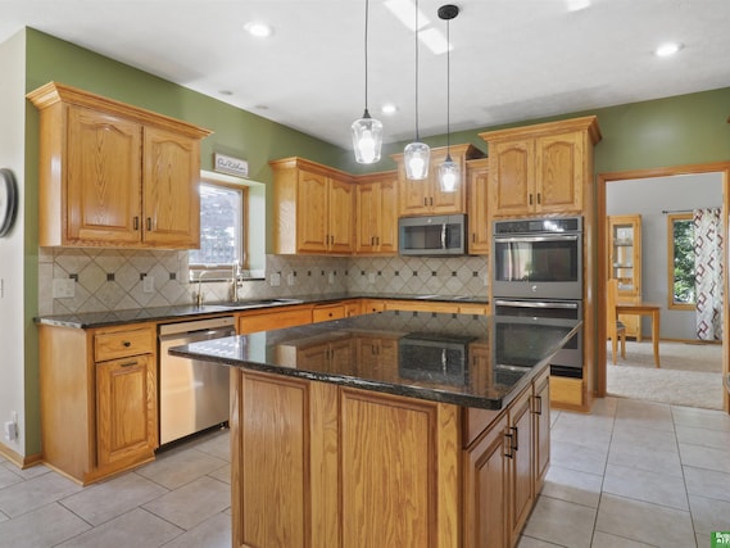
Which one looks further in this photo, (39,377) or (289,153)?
(289,153)

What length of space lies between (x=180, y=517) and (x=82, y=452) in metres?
0.78

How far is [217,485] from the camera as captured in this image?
254 centimetres

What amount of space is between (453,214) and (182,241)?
2616 mm

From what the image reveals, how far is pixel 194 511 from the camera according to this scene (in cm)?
227

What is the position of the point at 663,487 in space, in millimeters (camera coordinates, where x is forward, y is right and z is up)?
(2561, 1687, -1203)

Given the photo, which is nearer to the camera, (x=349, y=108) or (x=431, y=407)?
(x=431, y=407)

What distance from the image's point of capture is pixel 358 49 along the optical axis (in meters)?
3.07

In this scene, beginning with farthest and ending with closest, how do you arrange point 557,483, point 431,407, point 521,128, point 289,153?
point 289,153 → point 521,128 → point 557,483 → point 431,407

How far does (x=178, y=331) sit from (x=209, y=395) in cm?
57

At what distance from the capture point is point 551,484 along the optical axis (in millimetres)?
2594

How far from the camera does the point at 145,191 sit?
120 inches

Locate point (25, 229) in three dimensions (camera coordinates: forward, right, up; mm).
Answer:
(2727, -2066, 273)

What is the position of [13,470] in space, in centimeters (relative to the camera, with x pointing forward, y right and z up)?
(271, -212, -118)

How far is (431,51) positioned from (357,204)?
2365mm

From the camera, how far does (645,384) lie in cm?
476

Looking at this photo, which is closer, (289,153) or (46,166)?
(46,166)

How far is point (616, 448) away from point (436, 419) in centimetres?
245

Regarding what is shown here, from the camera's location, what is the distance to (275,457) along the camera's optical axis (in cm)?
165

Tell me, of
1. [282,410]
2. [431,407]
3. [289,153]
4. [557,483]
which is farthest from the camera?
[289,153]

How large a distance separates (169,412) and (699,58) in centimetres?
442

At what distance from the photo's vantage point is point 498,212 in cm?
411

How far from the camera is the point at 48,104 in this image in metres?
2.69
